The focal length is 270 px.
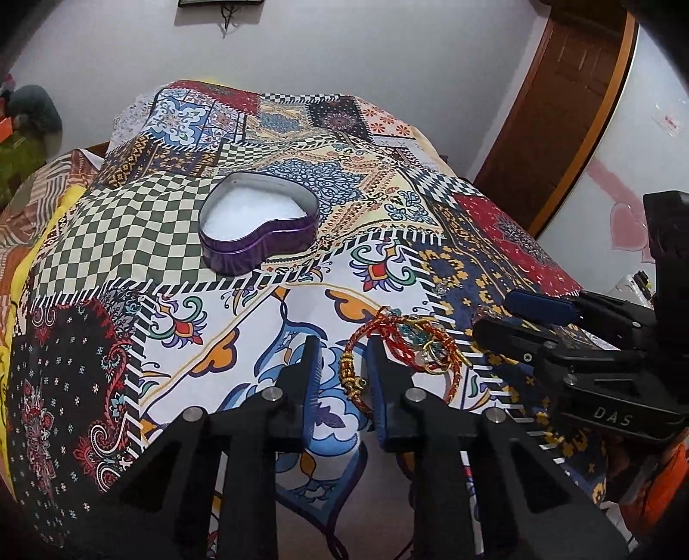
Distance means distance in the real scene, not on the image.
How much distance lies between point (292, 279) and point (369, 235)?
6.6cm

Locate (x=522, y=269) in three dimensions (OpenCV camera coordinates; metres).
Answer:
(0.193, -0.010, 0.242)

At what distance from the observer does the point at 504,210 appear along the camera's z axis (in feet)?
5.666

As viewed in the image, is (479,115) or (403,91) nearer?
(403,91)

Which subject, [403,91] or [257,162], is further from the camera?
[403,91]

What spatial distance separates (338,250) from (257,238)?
6.0 centimetres

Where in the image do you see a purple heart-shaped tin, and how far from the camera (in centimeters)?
(261, 228), 17.9 centimeters

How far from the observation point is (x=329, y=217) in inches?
9.65

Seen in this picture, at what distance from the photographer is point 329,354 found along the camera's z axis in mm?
124

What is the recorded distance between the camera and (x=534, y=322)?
0.155 meters

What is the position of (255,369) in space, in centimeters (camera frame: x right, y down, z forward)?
(-5.0, 5.1, 13.5)

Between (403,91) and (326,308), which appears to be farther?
(403,91)

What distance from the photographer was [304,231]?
0.201 meters

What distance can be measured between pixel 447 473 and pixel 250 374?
0.379ft

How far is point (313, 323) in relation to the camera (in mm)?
141

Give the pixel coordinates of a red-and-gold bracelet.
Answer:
(401, 344)

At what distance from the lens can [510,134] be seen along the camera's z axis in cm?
153.8

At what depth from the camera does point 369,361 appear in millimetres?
105

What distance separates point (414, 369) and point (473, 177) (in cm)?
235.7
